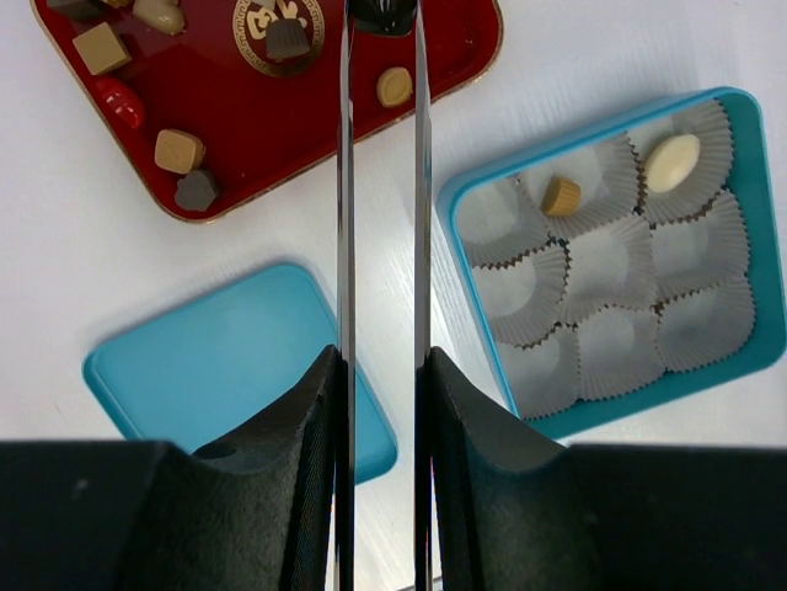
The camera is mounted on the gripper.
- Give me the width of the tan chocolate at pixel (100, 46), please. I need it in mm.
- Approx. 24 millimeters
